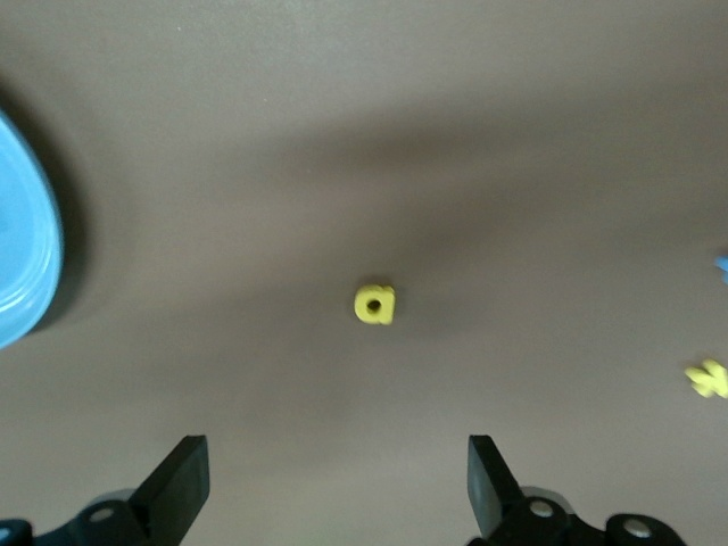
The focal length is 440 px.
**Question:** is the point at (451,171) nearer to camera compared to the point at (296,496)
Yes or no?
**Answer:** Yes

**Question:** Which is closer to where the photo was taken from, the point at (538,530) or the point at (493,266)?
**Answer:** point at (538,530)

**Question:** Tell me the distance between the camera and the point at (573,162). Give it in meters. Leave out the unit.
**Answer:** 0.255

